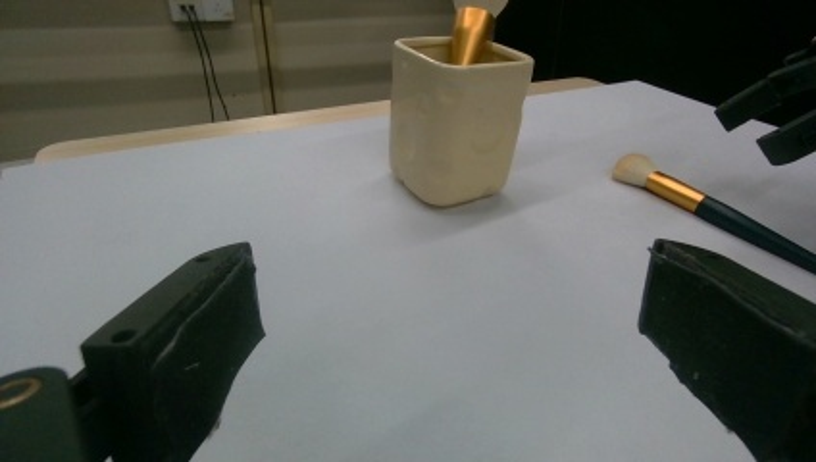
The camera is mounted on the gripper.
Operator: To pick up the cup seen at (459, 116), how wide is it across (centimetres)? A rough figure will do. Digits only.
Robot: 10
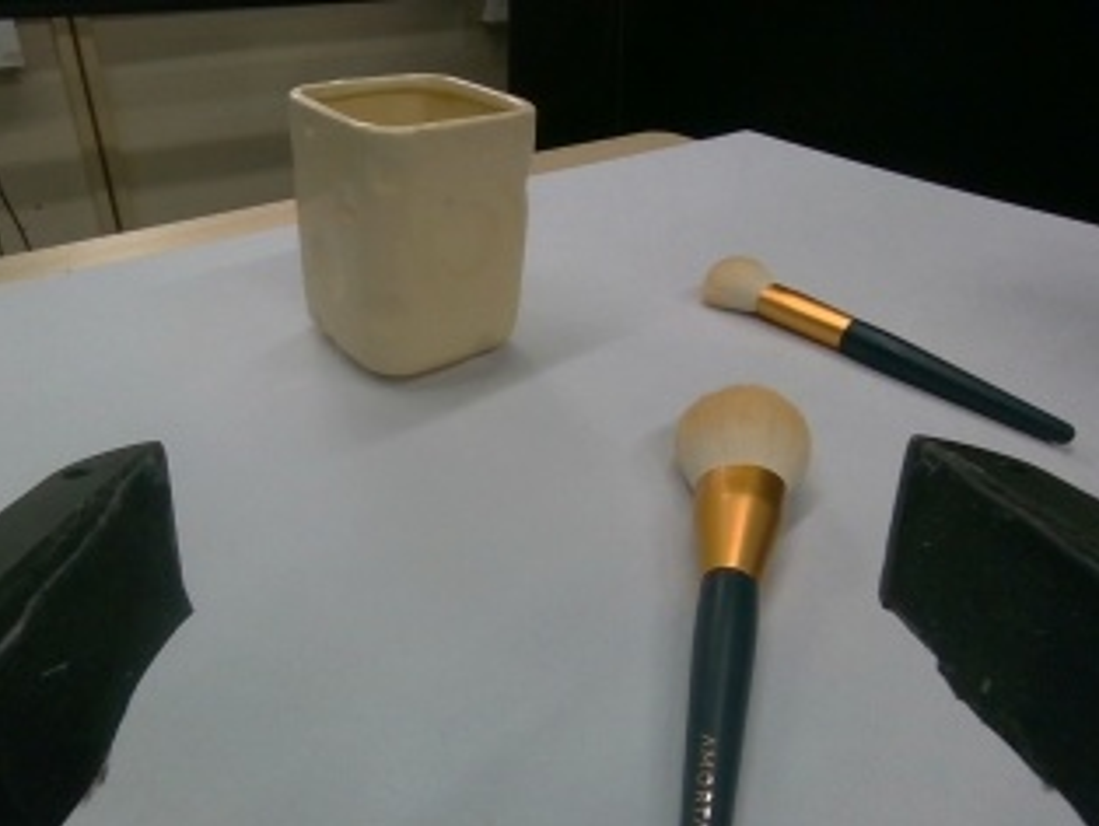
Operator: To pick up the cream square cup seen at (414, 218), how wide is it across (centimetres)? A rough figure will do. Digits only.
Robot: 10
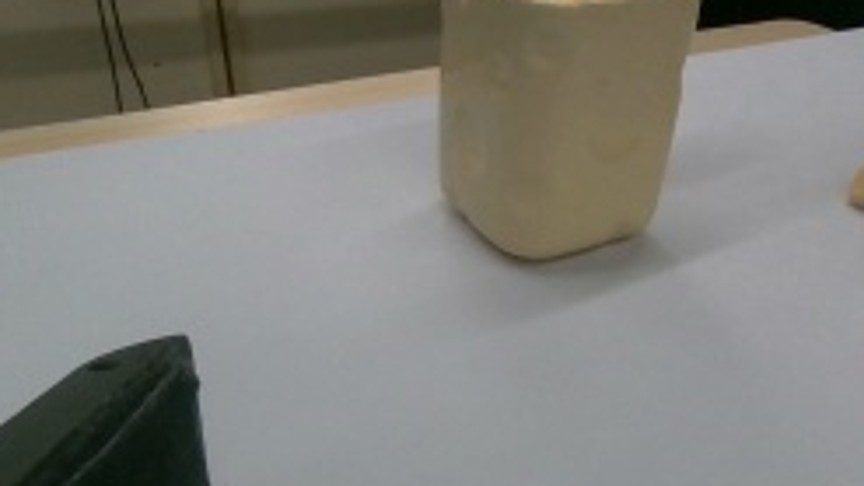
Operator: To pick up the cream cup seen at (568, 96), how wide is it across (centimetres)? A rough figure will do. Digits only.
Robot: 10
